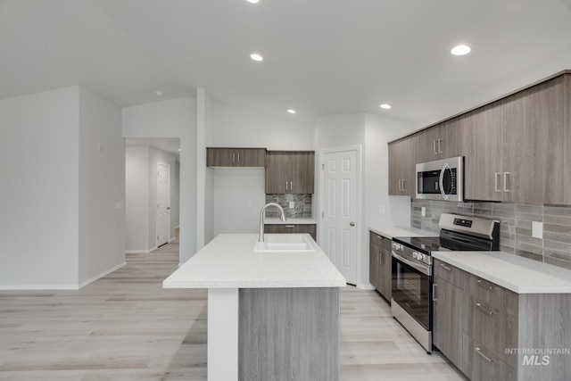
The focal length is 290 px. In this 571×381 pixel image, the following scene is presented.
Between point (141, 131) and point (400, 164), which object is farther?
point (141, 131)

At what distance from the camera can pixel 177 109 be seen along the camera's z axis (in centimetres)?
528

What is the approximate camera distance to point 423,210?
3.76 meters

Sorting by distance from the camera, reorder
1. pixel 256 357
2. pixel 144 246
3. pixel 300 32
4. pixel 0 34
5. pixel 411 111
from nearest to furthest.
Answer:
1. pixel 256 357
2. pixel 300 32
3. pixel 0 34
4. pixel 411 111
5. pixel 144 246

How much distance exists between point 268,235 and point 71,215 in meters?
2.92

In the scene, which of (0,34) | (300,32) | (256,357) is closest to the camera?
(256,357)

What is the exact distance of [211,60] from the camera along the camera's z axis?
342cm

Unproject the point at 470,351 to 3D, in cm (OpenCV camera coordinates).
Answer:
(127, 110, 202)

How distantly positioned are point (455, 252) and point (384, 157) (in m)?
1.95

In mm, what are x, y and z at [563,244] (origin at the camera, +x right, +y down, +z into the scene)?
(1865, 365, 1974)

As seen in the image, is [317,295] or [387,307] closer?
[317,295]

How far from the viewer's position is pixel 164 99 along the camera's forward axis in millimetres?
5188

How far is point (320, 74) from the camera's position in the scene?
3.13 metres

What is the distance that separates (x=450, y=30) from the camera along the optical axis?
1.99 meters

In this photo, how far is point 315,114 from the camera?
182 inches

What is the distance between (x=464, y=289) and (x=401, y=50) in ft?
6.18

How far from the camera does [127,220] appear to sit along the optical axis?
650 cm

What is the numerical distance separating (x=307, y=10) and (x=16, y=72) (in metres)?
3.62

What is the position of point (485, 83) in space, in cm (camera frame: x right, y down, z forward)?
(180, -96, 265)

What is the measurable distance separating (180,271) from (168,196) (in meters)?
6.62

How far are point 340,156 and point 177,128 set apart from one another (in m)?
2.94

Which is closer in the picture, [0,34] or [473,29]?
[473,29]

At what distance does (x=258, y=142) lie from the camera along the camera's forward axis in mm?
5352
